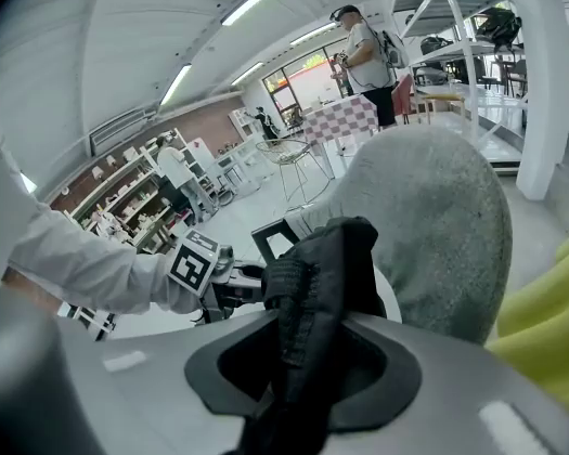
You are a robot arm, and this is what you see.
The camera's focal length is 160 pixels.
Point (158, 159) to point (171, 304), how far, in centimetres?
303.6 cm
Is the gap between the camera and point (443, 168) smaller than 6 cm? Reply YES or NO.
NO
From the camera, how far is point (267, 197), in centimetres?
231.0 cm
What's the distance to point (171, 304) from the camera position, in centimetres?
27.1 cm
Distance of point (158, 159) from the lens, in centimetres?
229.2 cm
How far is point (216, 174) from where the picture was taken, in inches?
144.0 in
